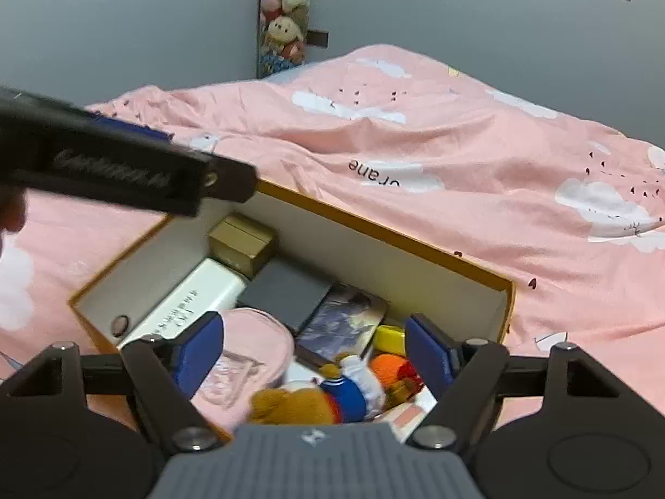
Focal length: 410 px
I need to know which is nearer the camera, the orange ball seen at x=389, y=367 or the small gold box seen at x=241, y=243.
orange ball

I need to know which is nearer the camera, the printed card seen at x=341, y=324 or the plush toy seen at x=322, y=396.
plush toy

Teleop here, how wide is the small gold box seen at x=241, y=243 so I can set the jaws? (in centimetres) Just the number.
6.7

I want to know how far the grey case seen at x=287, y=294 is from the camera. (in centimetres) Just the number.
39.6

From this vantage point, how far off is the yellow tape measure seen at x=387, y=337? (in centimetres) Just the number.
35.1

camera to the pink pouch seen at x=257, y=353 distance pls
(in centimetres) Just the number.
32.2

